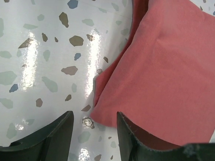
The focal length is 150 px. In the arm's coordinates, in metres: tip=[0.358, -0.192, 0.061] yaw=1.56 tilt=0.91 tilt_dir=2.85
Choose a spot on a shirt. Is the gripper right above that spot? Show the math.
Shirt: at (167, 74)
Going straight down, the gripper lands at: (83, 109)
Offset right in the picture: about 0.118 m
Offset up in the picture: about 0.050 m
Picture right, in the arm's axes = (cos(yaw), sin(yaw)) = (cos(1.56), sin(1.56)) = (0.011, 1.000)
Picture up, in the arm's axes = (-sin(yaw), cos(yaw)) = (-1.000, 0.011)
Move = offset right * picture right + offset up * picture up = 0.118 * (0.011, 1.000) + 0.050 * (-1.000, 0.011) = (-0.049, 0.119) m
New position = tip + move = (0.358, -0.192) + (-0.049, 0.119) = (0.309, -0.073) m
Length of the move = sqrt((-0.049)^2 + 0.119^2) = 0.129 m
Lined up (within 0.02 m)? 0.129 >= 0.02, so no
